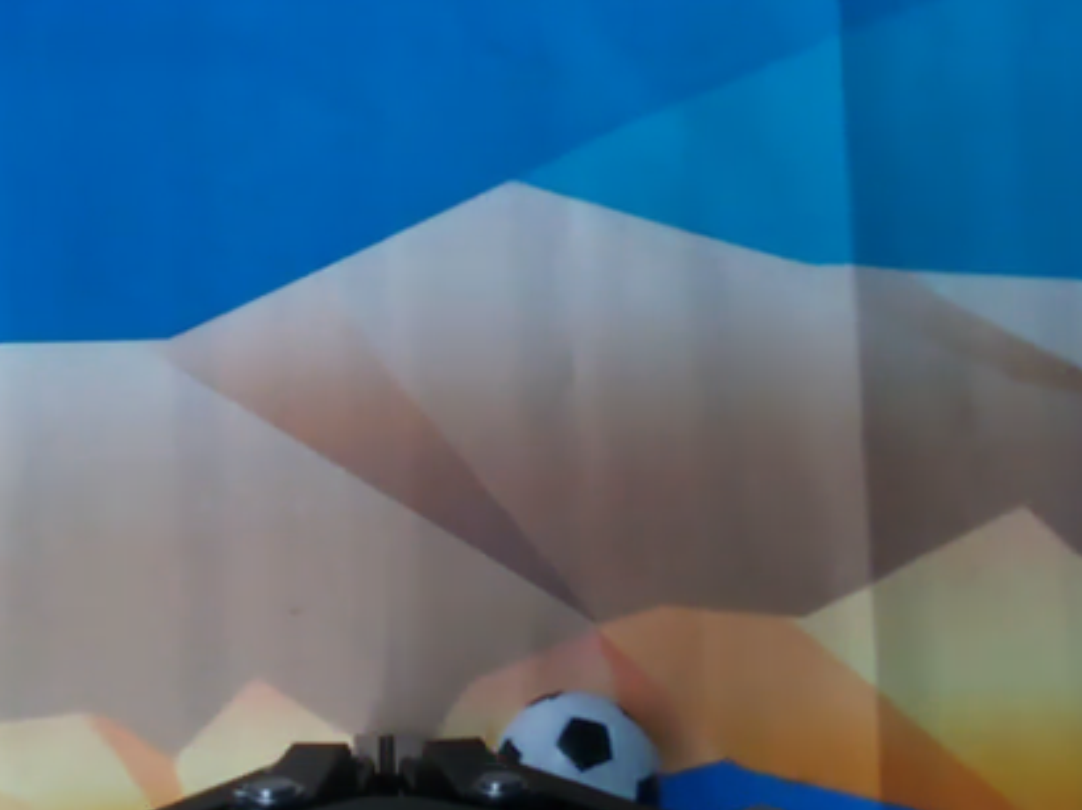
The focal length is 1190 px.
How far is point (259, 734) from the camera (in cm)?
27.3
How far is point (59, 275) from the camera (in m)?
0.281
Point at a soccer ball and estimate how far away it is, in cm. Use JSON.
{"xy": [573, 737], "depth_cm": 24.3}
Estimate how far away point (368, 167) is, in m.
0.284
